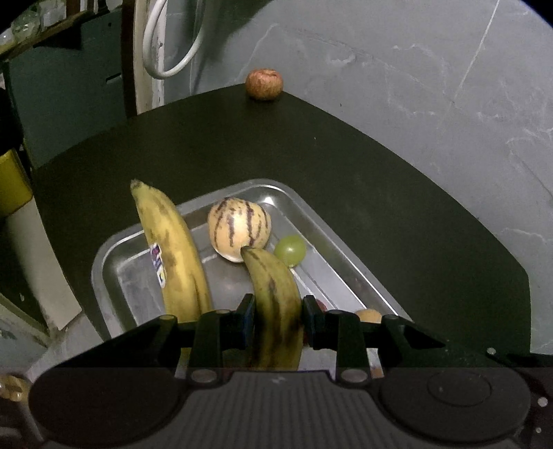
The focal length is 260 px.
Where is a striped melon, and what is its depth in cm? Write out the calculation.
Location: (240, 229)
Edges: (211, 244), (264, 209)
Apparent span = sqrt((264 - 211)^2 + (244 - 209)^2) = 64 px
Actual span: about 4.7 cm
Depth = focal length * actual span / apparent span = 260 * 4.7 / 64 = 19.1 cm
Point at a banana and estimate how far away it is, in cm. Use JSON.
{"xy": [276, 304], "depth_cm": 13.7}
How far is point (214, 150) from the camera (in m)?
0.301
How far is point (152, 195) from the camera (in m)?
0.175
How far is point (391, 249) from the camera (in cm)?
26.9
